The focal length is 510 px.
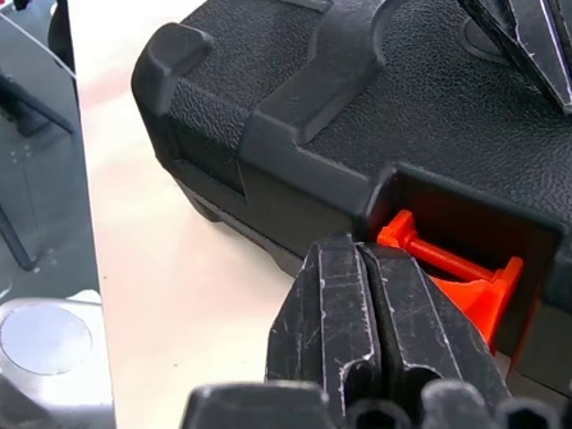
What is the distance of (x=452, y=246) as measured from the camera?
0.362ft

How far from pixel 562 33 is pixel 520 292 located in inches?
2.34

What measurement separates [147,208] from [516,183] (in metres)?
0.155

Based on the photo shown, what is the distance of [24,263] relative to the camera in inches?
52.26

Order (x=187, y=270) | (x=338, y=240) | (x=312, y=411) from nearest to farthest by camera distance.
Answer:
1. (x=312, y=411)
2. (x=338, y=240)
3. (x=187, y=270)

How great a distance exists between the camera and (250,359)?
165 mm

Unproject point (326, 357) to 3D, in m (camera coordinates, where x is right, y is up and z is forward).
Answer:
(0.005, -0.018, 0.062)

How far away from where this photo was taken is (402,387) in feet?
0.196

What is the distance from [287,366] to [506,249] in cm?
6.2

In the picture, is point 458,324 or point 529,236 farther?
point 529,236

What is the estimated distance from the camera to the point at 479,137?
11.4 centimetres

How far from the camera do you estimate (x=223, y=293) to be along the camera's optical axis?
0.603ft

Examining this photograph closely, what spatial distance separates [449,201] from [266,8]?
0.095m

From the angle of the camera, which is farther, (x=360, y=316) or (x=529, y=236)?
(x=529, y=236)

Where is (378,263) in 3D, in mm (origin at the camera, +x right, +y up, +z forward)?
(16, -8, 89)

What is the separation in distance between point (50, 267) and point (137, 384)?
1.268 m

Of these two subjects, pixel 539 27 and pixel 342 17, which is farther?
pixel 342 17

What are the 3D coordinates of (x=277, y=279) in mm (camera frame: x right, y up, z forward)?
(-3, -23, 182)

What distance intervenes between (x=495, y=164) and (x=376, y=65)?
0.045 meters

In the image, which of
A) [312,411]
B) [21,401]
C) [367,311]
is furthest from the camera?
[21,401]

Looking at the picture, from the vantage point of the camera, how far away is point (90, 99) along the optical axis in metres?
0.277

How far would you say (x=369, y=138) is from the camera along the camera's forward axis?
4.81 inches

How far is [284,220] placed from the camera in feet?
0.455
